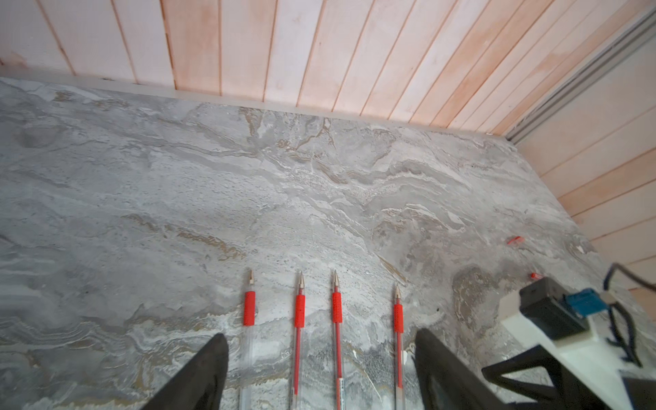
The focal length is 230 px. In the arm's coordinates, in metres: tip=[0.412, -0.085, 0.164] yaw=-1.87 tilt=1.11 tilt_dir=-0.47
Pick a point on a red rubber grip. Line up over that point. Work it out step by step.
Red rubber grip: at (249, 303)
Where the gripper would land: (270, 363)
Error right in the image ≈ -0.027 m
Error up in the image ≈ 0.044 m
Image right, in the arm's axes = (cos(yaw), sin(yaw)) = (cos(-1.87), sin(-1.87)) = (-0.295, -0.956)
Image up, in the arm's axes = (-sin(yaw), cos(yaw)) = (0.956, -0.295)
Move = error right × image right + error up × image up = -0.027 × (-0.295, -0.956) + 0.044 × (0.956, -0.295) = (0.050, 0.013) m
Goal = tip + move = (0.412, -0.085) + (0.050, 0.013) = (0.462, -0.072) m
Distance to move = √(0.050² + 0.013²) = 0.052 m
Lined up already (within 0.02 m)? 0.052 ≥ 0.02, so no
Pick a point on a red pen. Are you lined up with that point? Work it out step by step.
Red pen: at (336, 289)
Where the gripper would land: (270, 363)
Error right in the image ≈ 0.065 m
Error up in the image ≈ 0.067 m
Image right, in the arm's axes = (cos(yaw), sin(yaw)) = (cos(-1.87), sin(-1.87)) = (-0.295, -0.956)
Image up, in the arm's axes = (-sin(yaw), cos(yaw)) = (0.956, -0.295)
Move = error right × image right + error up × image up = 0.065 × (-0.295, -0.956) + 0.067 × (0.956, -0.295) = (0.045, -0.082) m
Goal = tip + move = (0.412, -0.085) + (0.045, -0.082) = (0.457, -0.167) m
Distance to move = √(0.045² + (-0.082)²) = 0.094 m
Lined up (within 0.02 m)? 0.094 ≥ 0.02, so no
